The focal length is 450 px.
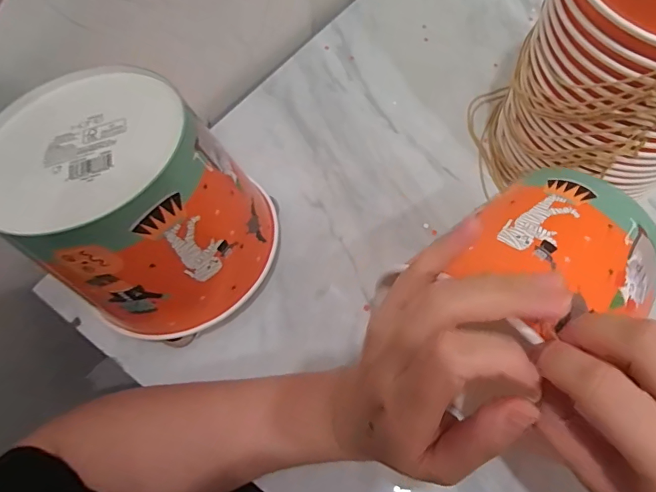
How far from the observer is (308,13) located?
502 mm

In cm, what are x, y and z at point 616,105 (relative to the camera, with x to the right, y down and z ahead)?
(18.9, -9.2, 26.7)

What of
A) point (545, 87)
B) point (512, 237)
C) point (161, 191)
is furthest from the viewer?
point (545, 87)

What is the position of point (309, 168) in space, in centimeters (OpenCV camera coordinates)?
(-1.5, -7.6, 44.4)

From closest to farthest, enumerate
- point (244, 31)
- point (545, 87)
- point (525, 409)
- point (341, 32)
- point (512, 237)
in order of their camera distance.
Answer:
point (525, 409), point (512, 237), point (545, 87), point (244, 31), point (341, 32)

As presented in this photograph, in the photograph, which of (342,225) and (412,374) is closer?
(412,374)

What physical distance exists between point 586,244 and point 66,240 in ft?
0.964

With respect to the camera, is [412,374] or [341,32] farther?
[341,32]

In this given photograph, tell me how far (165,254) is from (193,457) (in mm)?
127

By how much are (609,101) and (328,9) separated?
36.1 cm

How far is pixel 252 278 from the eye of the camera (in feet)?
1.238

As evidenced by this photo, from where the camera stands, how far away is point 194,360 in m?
0.380

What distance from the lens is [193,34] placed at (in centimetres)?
41.9

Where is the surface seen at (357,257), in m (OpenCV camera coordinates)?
(0.029, 0.010, 0.413)

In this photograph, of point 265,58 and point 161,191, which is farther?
point 265,58

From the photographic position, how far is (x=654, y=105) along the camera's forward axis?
0.829ft

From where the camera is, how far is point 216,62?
1.492 feet

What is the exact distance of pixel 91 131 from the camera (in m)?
0.317

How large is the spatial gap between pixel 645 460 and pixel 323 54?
474 mm

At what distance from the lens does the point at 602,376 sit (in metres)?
0.154

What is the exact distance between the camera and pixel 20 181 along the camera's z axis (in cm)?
30.9

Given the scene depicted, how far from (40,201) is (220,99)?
231 mm

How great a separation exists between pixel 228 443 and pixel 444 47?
0.445 meters
